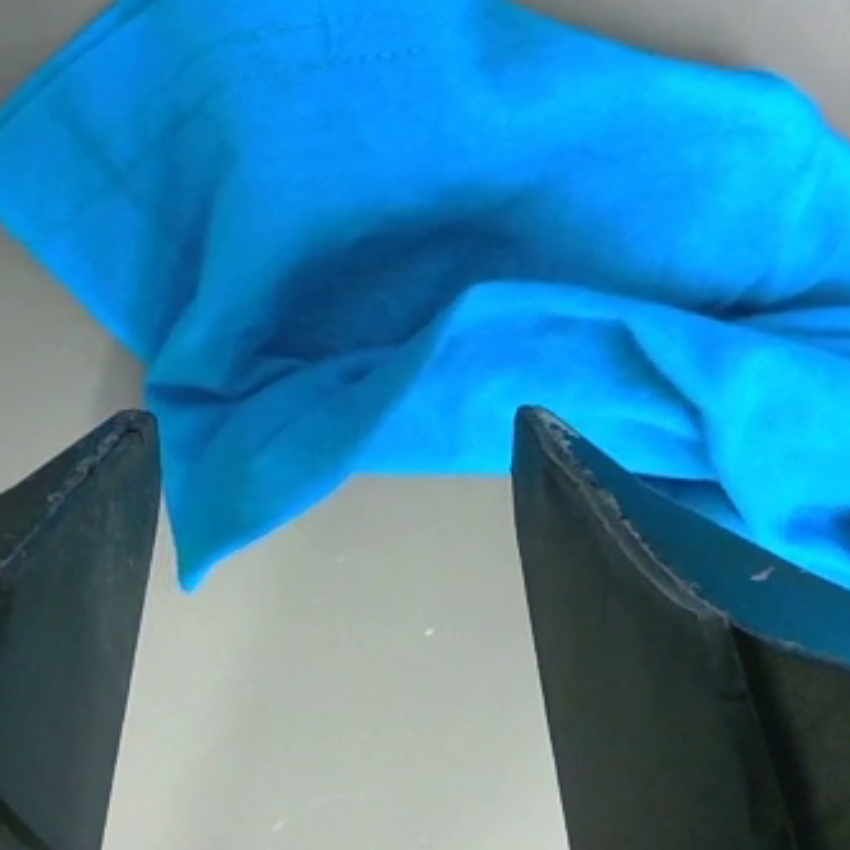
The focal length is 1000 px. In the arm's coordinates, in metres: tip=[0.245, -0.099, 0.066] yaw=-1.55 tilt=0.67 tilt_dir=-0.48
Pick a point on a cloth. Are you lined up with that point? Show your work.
Cloth: at (377, 209)
Spot straight below the gripper: (259, 353)
Error right in the image ≈ 0.019 m
Error up in the image ≈ 0.028 m
Image right, in the arm's axes = (cos(yaw), sin(yaw)) = (cos(-1.55), sin(-1.55)) = (0.021, -1.000)
Image up, in the arm's axes = (-sin(yaw), cos(yaw)) = (1.000, 0.021)
Move = error right × image right + error up × image up = 0.019 × (0.021, -1.000) + 0.028 × (1.000, 0.021) = (0.028, -0.018) m
Goal = tip + move = (0.245, -0.099) + (0.028, -0.018) = (0.273, -0.117) m
Length of the move = √(0.028² + (-0.018)²) = 0.033 m
Lined up (within 0.02 m)? 0.033 ≥ 0.02, so no
